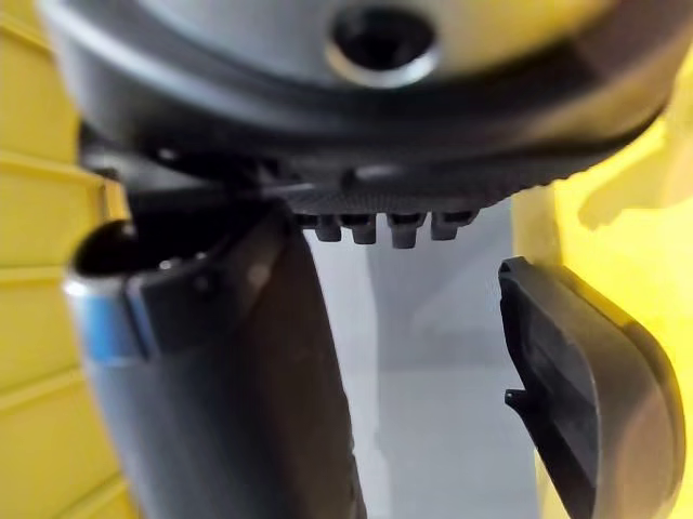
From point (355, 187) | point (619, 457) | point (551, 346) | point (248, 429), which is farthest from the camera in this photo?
point (551, 346)

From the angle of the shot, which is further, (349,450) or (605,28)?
(349,450)

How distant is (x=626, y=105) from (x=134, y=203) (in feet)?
0.311

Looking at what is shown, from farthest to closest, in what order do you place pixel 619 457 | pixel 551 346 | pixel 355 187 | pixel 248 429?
1. pixel 551 346
2. pixel 619 457
3. pixel 355 187
4. pixel 248 429

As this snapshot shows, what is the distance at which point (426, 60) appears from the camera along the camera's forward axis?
0.054 metres

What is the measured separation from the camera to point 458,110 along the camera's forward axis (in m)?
0.058

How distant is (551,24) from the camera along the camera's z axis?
0.168 feet

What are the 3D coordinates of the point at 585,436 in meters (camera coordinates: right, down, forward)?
(0.113, 0.083, 0.159)

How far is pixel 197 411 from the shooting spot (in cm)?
4.6

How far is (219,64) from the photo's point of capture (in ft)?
0.173

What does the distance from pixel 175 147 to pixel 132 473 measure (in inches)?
2.14

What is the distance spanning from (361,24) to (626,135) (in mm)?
63

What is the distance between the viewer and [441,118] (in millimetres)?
59

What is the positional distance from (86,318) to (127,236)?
0.049 ft

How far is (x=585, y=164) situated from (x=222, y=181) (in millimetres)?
79

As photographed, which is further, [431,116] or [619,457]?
[619,457]

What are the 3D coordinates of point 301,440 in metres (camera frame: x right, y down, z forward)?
(-0.009, 0.032, 0.061)

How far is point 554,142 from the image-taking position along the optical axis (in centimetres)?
6.5

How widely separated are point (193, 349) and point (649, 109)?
0.098 m

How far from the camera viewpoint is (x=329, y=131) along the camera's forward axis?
6.0cm

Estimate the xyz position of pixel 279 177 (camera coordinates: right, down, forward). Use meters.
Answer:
(-0.016, -0.019, 0.070)

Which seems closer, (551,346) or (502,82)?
(502,82)

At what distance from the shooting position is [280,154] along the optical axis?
0.064 metres
